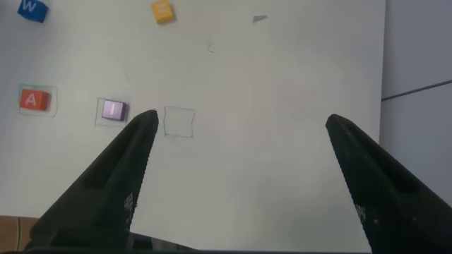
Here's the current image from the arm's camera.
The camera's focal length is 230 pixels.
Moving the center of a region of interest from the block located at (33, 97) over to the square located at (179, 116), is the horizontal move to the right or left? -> right
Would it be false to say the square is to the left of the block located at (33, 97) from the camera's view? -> yes
